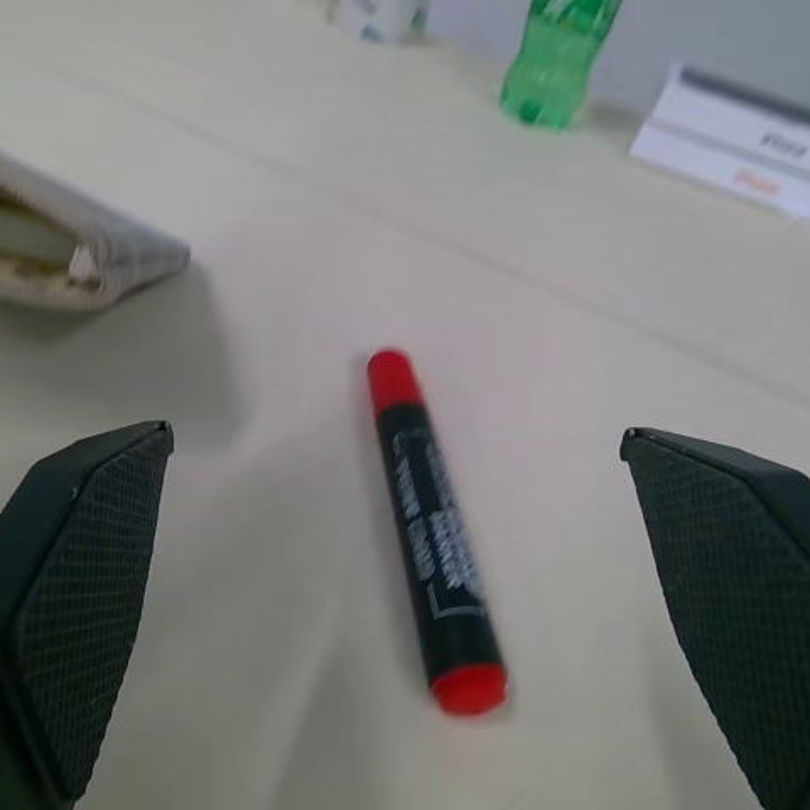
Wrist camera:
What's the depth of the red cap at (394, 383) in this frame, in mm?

Its depth is about 214 millimetres.

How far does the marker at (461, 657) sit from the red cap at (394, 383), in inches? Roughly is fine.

4 inches or so.

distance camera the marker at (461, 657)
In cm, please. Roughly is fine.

Roughly 15 centimetres.

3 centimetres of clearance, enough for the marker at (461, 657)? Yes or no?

yes

